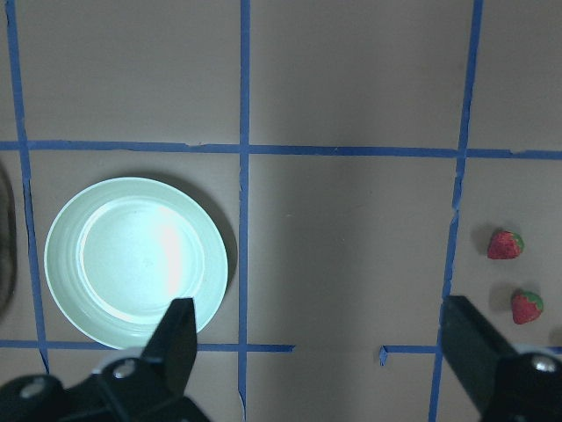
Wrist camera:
The plate at (132, 246) lies ahead of the gripper tips, along the gripper axis, by 287 millimetres.
Straight-line range from the fingertips to the red strawberry at (506, 243): 362 millimetres.
With respect to the gripper tips, the lateral displacement of the plate at (132, 246) is 192 millimetres to the left.
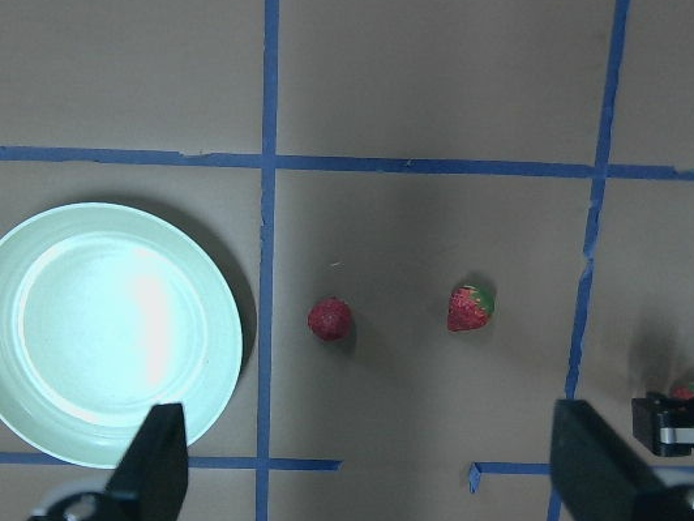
The red strawberry at (471, 304) lies ahead of the gripper tips, along the gripper axis, by 269 millimetres.
Straight-line range from the fingertips to the plate at (102, 317): 339 millimetres.
With respect to the gripper tips, the lateral displacement of the red strawberry at (471, 304) is 86 millimetres to the right.
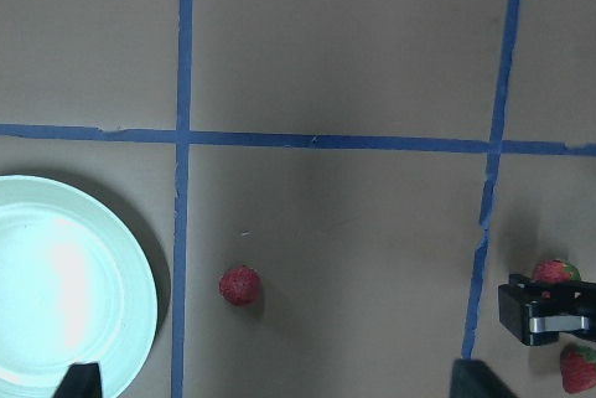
The plate at (22, 282) lies ahead of the gripper tips, along the gripper axis, by 283 millimetres.
Straight-line range from the fingertips to the red strawberry at (241, 283): 277 millimetres.
With respect to the gripper tips, the lateral displacement of the plate at (22, 282) is 182 millimetres to the left.
